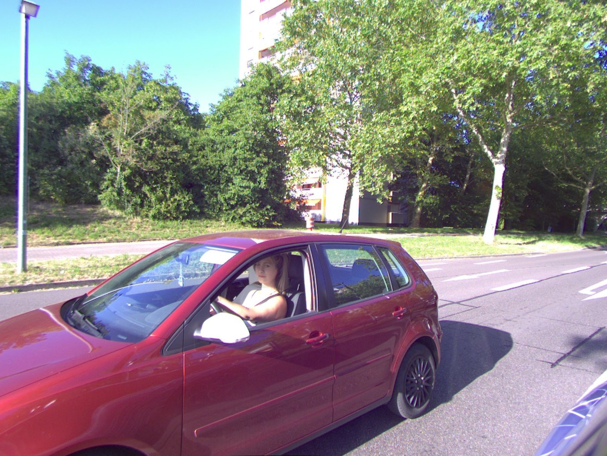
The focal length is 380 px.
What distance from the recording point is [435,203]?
128 ft

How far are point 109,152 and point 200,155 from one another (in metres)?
5.04

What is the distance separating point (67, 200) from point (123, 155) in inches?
142

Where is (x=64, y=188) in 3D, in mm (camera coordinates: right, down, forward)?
(-11836, -1865, 17877)

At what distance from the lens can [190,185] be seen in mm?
25086

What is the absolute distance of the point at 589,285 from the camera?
401 inches

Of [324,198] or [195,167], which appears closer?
[195,167]

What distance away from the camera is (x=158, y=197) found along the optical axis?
1978 cm

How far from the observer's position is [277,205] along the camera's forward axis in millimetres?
24478

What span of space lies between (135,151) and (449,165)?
111 ft

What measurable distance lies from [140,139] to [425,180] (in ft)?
86.0

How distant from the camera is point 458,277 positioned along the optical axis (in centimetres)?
1134

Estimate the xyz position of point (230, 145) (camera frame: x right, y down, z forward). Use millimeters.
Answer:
(-4575, -4903, 23025)

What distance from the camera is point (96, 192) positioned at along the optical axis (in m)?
18.8

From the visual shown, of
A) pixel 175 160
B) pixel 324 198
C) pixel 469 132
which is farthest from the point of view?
pixel 324 198

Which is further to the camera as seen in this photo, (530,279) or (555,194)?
(555,194)

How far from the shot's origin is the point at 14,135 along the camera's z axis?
58.0 ft

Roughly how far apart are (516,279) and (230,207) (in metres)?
15.2

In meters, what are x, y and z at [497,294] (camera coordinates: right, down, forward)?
(4.35, 1.44, 8.81)

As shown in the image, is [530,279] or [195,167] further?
[195,167]

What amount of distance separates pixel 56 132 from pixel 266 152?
12.1 m

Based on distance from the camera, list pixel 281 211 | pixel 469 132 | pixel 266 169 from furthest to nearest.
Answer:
pixel 469 132, pixel 281 211, pixel 266 169

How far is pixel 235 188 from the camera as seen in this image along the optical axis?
2144 cm
